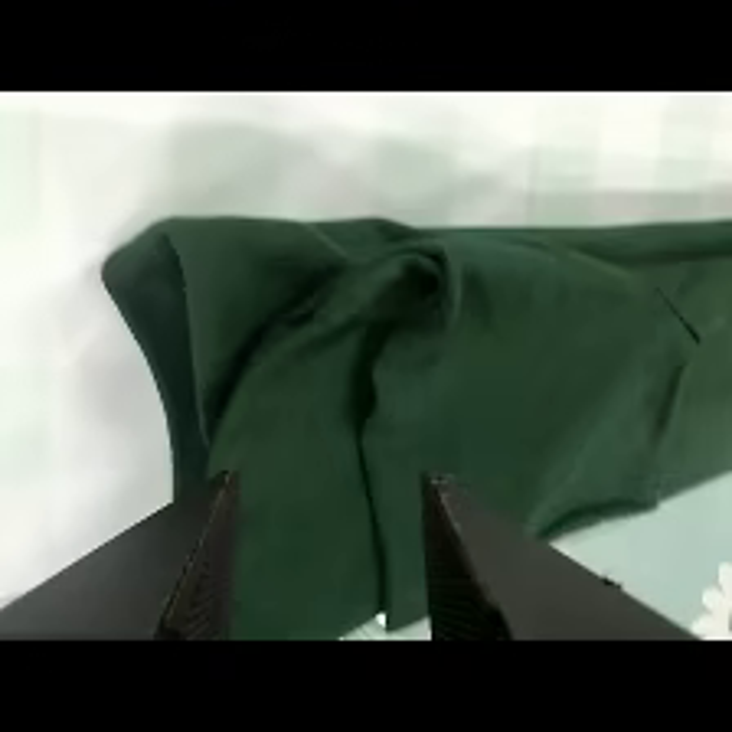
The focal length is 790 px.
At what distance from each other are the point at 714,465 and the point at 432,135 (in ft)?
0.844

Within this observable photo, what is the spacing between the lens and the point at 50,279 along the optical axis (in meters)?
0.239

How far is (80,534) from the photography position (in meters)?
0.265

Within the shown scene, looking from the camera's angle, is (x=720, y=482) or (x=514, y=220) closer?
(x=514, y=220)

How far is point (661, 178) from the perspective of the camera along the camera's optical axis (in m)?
0.361

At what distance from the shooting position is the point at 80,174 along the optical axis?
0.772 feet

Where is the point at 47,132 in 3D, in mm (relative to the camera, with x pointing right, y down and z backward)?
(-85, -72, -228)

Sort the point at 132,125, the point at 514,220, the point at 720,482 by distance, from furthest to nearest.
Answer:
the point at 720,482
the point at 514,220
the point at 132,125

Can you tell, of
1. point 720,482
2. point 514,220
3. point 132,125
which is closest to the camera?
point 132,125

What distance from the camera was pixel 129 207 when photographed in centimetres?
24.5

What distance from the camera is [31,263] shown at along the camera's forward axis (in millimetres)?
235

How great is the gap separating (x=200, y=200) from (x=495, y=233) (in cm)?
12.4

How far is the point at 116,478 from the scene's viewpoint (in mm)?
266

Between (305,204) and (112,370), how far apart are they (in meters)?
0.087

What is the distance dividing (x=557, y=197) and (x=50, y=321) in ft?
0.692

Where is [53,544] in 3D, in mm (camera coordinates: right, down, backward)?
(-96, 55, -261)

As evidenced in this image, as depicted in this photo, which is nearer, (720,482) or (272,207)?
(272,207)

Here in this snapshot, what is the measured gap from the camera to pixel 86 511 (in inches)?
10.38

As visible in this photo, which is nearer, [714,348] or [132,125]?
[132,125]

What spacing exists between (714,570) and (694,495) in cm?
6.6

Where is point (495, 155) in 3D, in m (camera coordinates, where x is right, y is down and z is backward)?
(0.061, -0.089, -0.311)

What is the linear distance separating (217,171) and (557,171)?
0.151 m

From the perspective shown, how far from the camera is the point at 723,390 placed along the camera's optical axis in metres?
0.413
